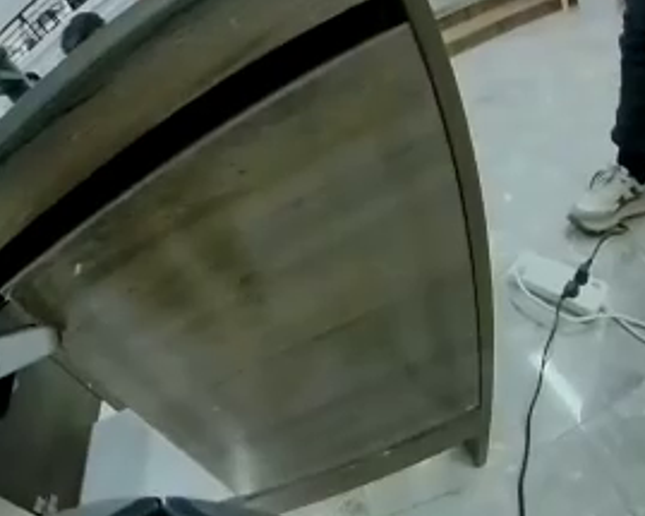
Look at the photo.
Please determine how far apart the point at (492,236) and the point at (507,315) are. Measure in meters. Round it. 0.27
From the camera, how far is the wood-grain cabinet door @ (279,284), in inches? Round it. 12
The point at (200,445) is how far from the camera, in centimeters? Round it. 38
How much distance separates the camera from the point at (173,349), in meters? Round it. 0.30
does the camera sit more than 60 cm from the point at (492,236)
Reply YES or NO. YES
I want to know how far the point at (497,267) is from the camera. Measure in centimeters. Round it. 94
